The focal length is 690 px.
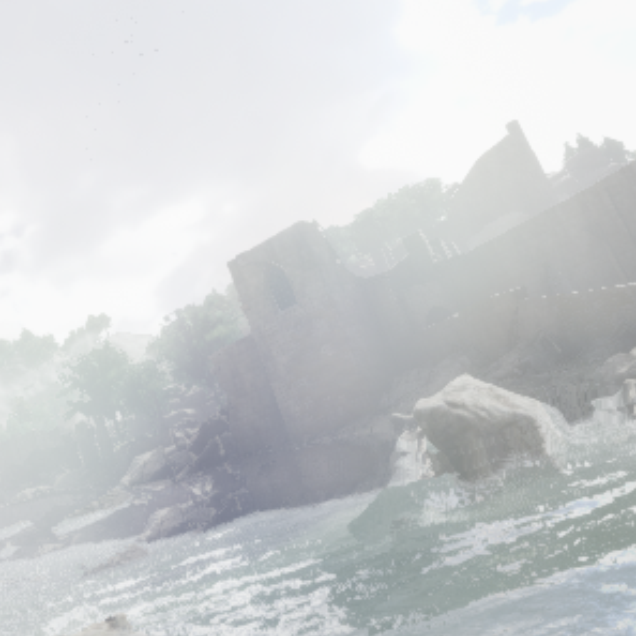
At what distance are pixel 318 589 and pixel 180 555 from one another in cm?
1237

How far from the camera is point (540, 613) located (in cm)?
1324

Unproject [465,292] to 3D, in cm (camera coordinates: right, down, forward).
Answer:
(921, -190, 4595)

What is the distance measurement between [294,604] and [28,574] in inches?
767

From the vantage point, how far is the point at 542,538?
1797 centimetres

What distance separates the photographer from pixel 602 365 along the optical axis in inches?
1106

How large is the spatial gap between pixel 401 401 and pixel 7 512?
49519mm

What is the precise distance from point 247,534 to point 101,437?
1485 inches

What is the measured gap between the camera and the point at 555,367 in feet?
99.9

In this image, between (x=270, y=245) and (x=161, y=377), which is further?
(x=161, y=377)

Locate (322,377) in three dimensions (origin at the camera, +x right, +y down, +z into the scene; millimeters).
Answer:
(-10, 3177, 39588)

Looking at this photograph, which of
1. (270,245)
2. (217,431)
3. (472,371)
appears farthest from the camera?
(217,431)

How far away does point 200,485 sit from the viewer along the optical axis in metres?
43.4

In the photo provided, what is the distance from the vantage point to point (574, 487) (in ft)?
69.1

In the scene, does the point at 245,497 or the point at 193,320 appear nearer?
the point at 245,497

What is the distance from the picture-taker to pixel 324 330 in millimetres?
39336

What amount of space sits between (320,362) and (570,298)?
14401 millimetres

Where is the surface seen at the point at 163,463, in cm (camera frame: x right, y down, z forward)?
(-1056, 955, 4656)

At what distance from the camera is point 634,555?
49.2 ft

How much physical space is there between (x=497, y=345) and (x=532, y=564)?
18997 mm

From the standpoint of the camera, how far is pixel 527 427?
22081mm

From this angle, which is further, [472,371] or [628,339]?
[472,371]

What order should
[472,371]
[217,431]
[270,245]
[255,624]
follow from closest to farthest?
[255,624] < [472,371] < [270,245] < [217,431]
